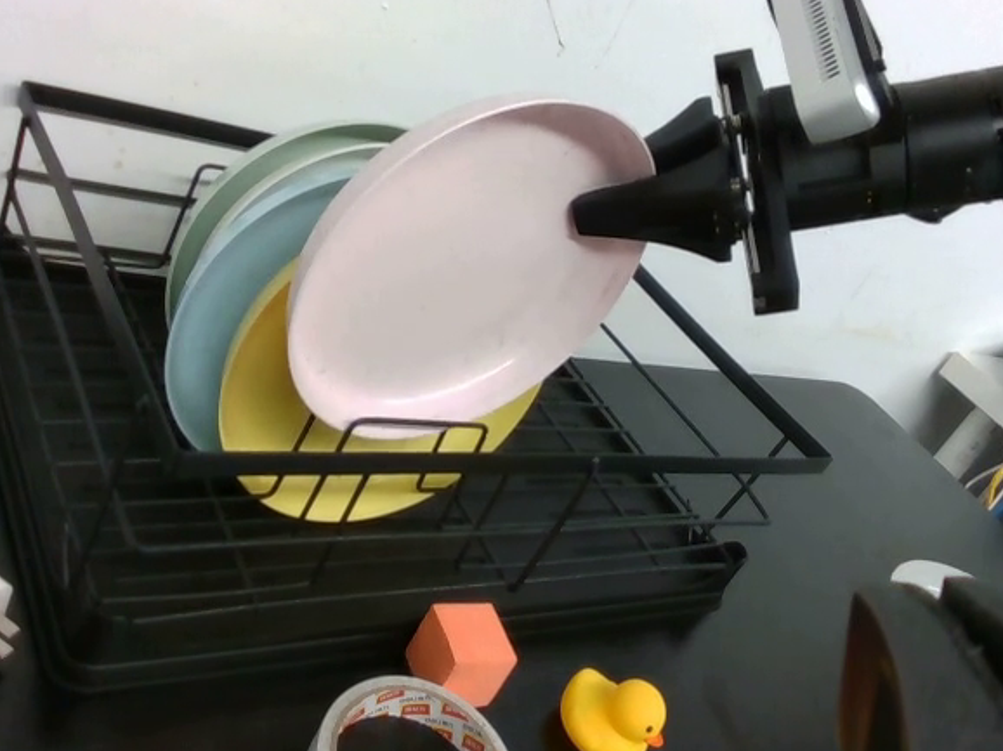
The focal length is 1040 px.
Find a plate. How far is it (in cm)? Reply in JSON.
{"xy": [448, 283], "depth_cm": 50.3}
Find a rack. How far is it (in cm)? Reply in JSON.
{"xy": [163, 576], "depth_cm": 50.6}
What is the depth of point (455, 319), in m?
0.52
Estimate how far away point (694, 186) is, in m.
0.47
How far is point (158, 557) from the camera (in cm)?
52.6
